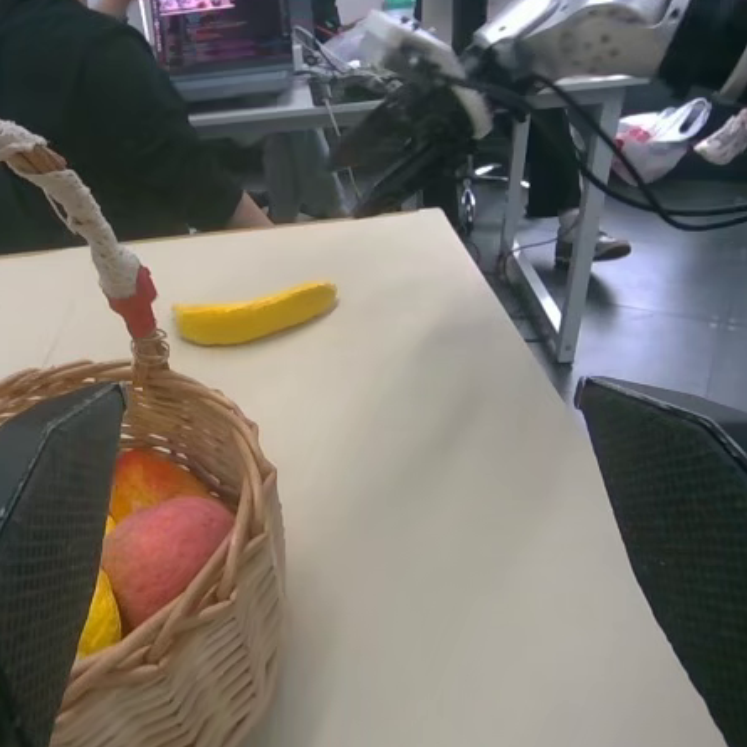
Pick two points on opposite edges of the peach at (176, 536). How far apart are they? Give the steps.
Actual size ≈ 5.7 cm
Edges: (112, 587), (219, 503)
Size in pixels = √((219 − 112)² + (587 − 503)²) = 136 px
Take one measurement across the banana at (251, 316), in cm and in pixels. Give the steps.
Actual size ≈ 14.3 cm
Edges: (178, 329), (335, 303)
Size in pixels = √((335 − 178)² + (329 − 303)²) = 159 px
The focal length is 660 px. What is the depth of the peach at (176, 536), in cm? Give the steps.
Distance = focal length × actual size ÷ size in pixels = 660 × 5.7 ÷ 136 = 27.7 cm
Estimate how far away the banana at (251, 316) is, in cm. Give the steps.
Distance = focal length × actual size ÷ size in pixels = 660 × 14.3 ÷ 159 = 59.4 cm
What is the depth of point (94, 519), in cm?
8.7
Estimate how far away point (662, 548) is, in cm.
8.2
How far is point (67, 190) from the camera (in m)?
0.254
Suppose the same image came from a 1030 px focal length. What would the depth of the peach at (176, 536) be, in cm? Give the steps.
Distance = focal length × actual size ÷ size in pixels = 1030 × 5.7 ÷ 136 = 43.2 cm
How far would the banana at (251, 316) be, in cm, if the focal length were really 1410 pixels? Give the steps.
Distance = focal length × actual size ÷ size in pixels = 1410 × 14.3 ÷ 159 = 126.8 cm
